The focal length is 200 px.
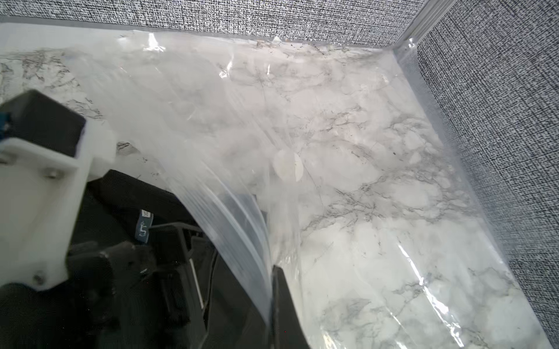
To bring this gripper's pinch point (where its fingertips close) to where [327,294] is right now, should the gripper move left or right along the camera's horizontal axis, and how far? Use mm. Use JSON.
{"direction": "right", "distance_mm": 75}

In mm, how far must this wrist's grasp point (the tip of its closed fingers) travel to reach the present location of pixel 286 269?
191

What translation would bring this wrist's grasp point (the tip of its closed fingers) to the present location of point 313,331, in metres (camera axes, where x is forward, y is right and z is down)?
(0.153, 0.052, 0.142)

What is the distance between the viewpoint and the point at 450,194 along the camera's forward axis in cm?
38.9

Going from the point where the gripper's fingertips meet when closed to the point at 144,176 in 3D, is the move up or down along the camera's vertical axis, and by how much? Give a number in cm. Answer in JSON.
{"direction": "up", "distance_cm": 4.1}

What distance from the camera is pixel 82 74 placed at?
0.317m

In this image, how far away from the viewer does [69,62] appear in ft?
1.049

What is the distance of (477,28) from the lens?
43.1 centimetres

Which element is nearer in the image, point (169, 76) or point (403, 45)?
point (169, 76)

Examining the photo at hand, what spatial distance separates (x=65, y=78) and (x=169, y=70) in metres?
0.150

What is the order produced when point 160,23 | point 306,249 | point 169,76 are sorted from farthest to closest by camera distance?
point 160,23 > point 169,76 > point 306,249

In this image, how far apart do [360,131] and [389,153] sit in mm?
71

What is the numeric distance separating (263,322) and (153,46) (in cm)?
46.3

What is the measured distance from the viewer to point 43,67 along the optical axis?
0.306m

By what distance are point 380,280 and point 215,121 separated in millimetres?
350

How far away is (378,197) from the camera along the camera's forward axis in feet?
1.144

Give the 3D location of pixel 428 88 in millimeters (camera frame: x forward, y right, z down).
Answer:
(521, 418, -201)

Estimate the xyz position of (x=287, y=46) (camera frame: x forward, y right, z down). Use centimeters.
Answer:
(45.7, 3.6, -26.8)

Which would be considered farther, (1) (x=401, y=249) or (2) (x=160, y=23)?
(2) (x=160, y=23)

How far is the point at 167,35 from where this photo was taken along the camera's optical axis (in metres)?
0.390

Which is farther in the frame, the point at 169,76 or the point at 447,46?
the point at 447,46

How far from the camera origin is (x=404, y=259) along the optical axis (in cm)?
31.3

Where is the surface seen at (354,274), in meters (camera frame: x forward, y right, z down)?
(0.287, 0.120, 0.144)

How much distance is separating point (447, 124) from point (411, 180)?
0.736ft

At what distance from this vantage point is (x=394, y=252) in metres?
0.315

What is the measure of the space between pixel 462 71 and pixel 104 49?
0.755 metres

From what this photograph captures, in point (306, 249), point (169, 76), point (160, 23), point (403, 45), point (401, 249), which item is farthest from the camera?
point (403, 45)
